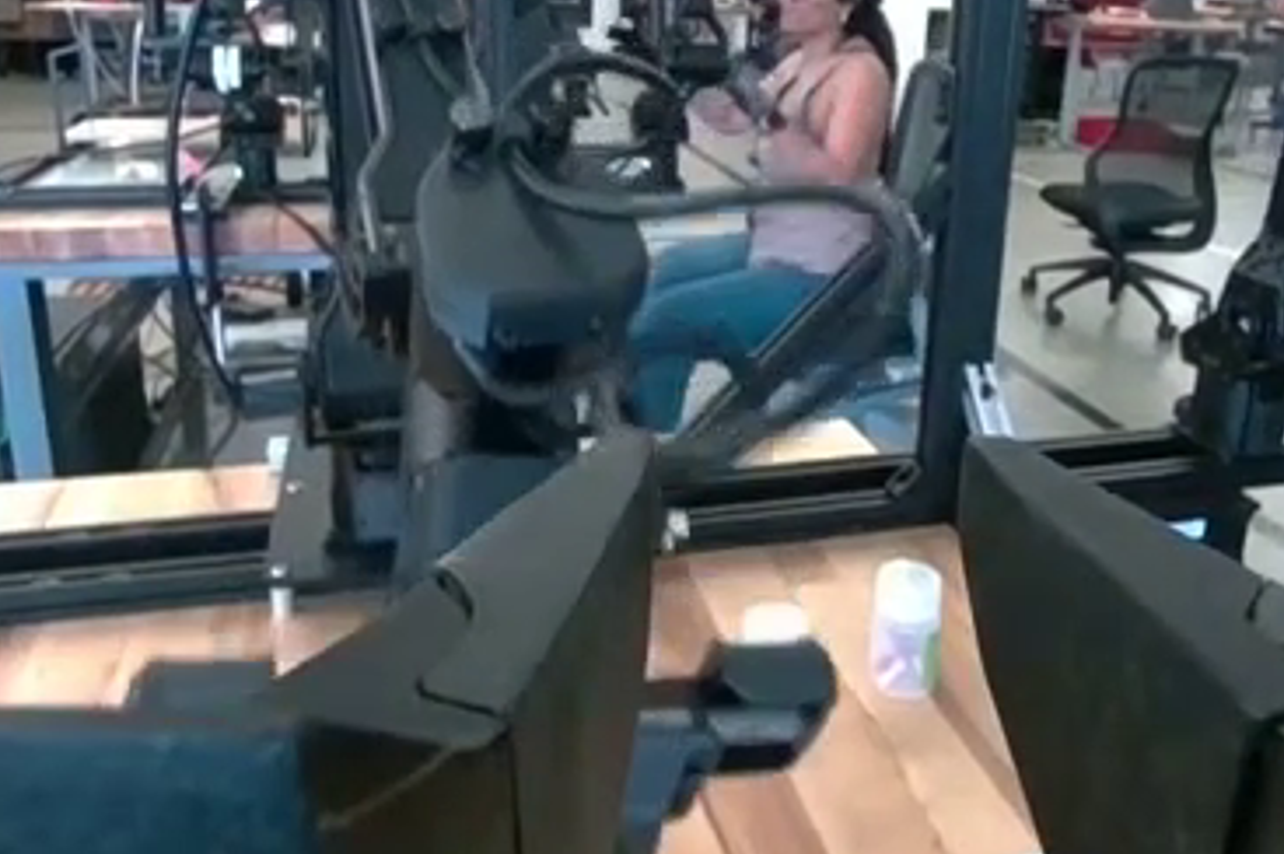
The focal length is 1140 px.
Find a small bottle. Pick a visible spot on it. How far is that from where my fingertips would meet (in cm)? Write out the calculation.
Where the fingertips would meet: pixel (829, 491), depth ~ 11.0 cm
Small bottle: pixel (907, 582), depth ~ 56.5 cm
Forward = object depth - fingertip depth = 56.5 - 11.0 = 45.5 cm
Right of the fingertips ~ 8.1 cm
Down from the fingertips ~ 12.5 cm
Distance = sqrt(forward**2 + right**2 + down**2) = sqrt(45.5**2 + 8.1**2 + 12.5**2) = 47.9 cm
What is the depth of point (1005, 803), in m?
0.50
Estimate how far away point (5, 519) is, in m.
0.69
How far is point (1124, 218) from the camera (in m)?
3.74
